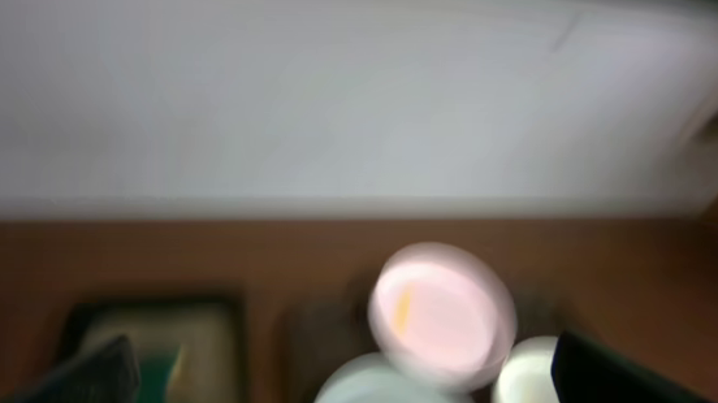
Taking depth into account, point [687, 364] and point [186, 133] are 30.8 inches apart.
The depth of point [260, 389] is 18.0 inches.
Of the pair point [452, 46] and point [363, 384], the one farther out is point [452, 46].
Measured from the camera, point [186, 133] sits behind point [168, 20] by 3.6 inches.
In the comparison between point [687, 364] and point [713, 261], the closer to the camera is point [687, 364].
